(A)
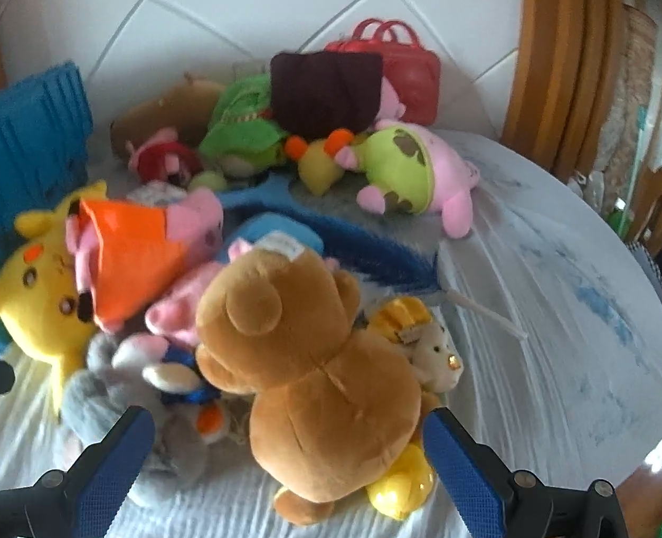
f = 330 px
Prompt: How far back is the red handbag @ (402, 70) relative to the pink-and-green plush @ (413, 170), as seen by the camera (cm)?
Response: I'd say 22.5 cm.

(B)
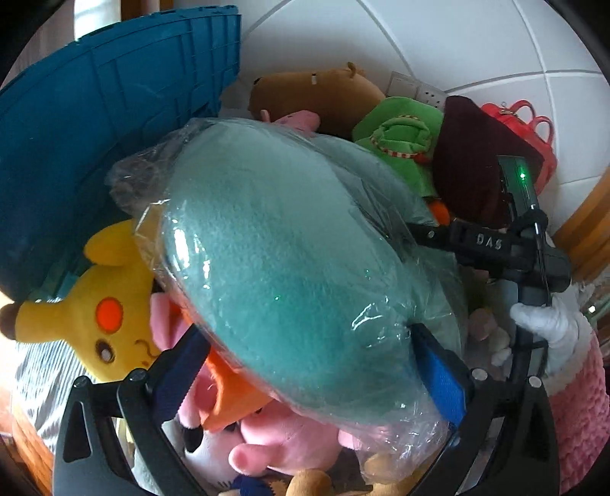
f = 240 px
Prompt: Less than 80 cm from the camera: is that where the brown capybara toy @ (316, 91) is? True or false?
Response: True.

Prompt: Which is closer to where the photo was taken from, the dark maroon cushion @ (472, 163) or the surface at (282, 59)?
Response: the dark maroon cushion @ (472, 163)

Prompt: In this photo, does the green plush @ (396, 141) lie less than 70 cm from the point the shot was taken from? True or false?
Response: True.

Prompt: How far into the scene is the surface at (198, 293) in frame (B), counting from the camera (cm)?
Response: That's 9.3 cm.

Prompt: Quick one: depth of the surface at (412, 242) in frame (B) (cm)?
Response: It's roughly 16.6 cm from the lens.

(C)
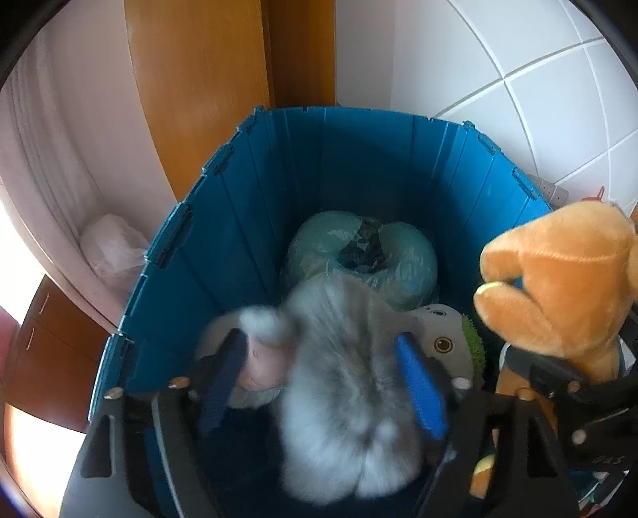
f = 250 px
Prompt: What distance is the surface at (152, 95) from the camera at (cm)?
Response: About 33.0 cm.

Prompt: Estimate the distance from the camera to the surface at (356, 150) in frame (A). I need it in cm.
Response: Close to 46.1 cm.

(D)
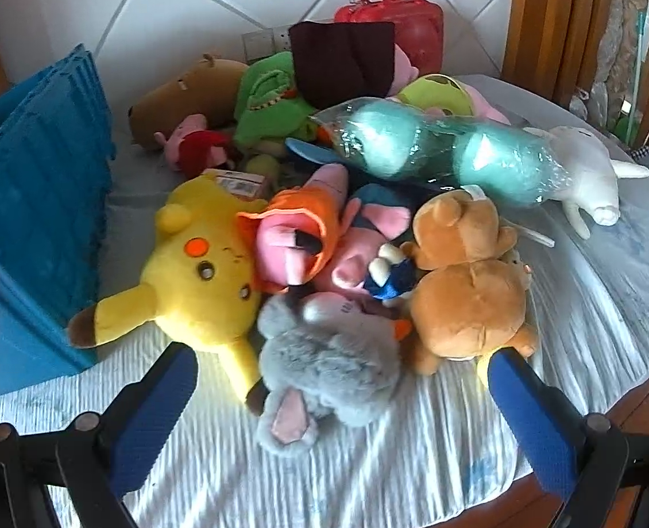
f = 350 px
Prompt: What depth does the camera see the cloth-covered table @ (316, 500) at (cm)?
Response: Somewhere near 29.6 cm.

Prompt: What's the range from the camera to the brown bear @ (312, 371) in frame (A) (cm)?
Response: About 18.2 cm from the camera.

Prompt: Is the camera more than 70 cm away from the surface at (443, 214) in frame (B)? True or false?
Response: False.

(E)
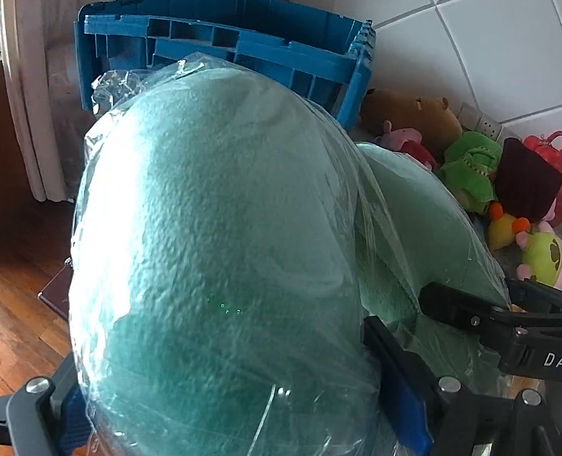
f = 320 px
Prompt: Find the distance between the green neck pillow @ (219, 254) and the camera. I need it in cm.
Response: It's about 7.7 cm away.

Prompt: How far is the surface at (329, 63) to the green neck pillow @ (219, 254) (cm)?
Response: approx 30.7 cm

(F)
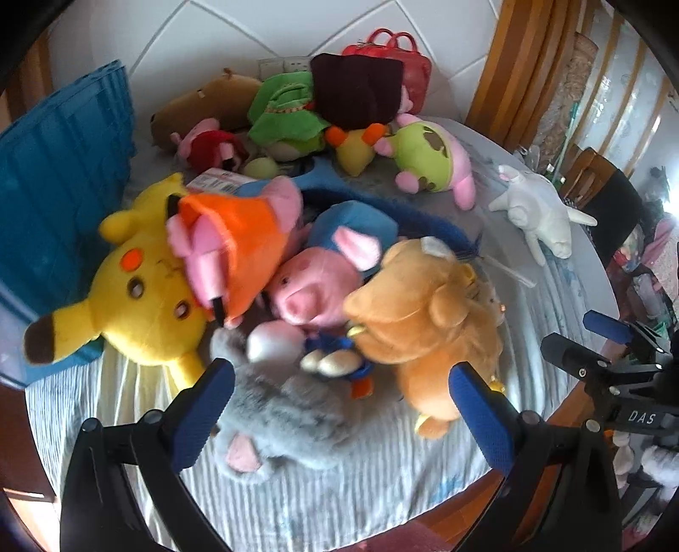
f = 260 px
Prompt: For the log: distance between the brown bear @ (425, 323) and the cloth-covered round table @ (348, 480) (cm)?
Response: approx 18.3 cm

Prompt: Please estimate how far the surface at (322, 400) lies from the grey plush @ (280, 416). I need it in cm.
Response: Just about 3.4 cm.

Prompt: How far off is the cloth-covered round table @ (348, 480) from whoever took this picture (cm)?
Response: 21.3 cm, roughly.

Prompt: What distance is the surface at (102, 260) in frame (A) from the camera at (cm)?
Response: 21.8 cm.

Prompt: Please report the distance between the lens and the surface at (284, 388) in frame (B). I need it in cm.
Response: The depth is 9.0 cm.

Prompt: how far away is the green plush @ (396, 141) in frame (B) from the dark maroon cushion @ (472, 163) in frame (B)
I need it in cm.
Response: Straight line: 11.3 cm.

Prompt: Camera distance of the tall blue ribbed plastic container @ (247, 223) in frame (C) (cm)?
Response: Approximately 30.6 cm.

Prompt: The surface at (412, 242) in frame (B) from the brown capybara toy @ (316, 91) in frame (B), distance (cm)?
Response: ~36.2 cm

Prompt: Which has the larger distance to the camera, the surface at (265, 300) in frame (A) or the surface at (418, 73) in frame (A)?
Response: Probably the surface at (418, 73) in frame (A).

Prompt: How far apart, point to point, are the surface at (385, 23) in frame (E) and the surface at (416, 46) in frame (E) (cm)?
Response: I get 11.7 cm.

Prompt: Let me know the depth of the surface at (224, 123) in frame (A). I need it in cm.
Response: Looks like 48.9 cm.

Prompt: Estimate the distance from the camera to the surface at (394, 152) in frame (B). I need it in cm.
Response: About 27.1 cm from the camera.

